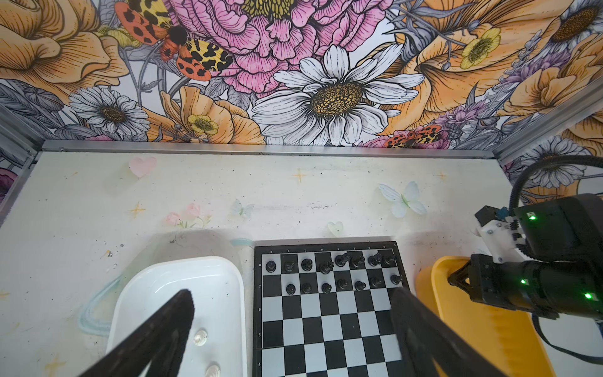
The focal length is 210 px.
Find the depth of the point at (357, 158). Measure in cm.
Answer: 54.1 centimetres.
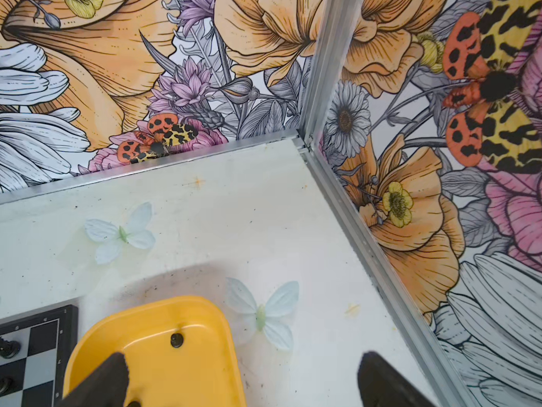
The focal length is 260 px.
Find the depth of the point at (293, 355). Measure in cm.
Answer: 31.7 centimetres.
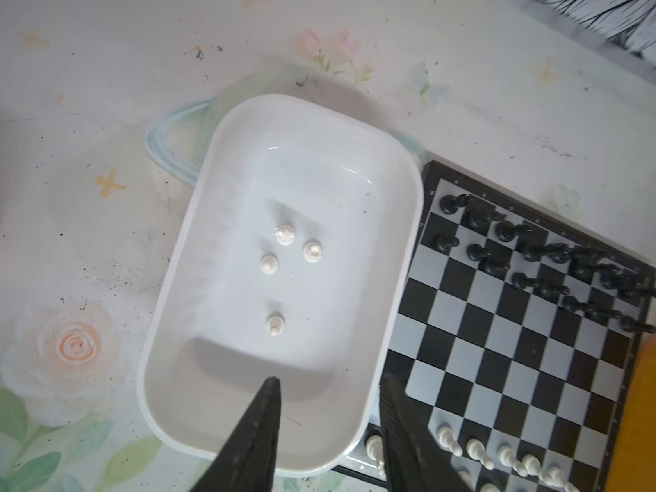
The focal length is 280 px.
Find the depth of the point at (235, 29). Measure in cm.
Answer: 26.6 centimetres.
